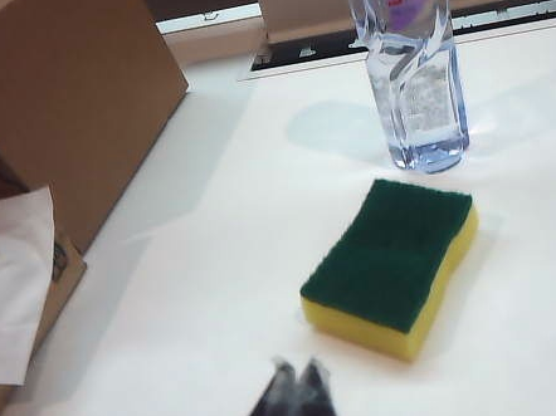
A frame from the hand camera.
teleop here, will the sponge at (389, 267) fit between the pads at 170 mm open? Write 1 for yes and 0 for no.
1
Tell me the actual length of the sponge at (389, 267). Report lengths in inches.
4.2 in
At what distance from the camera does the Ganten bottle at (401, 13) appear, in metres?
0.341 m
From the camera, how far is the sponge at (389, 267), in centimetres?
32.5 cm
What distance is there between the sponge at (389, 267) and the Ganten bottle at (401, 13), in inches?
5.9 in
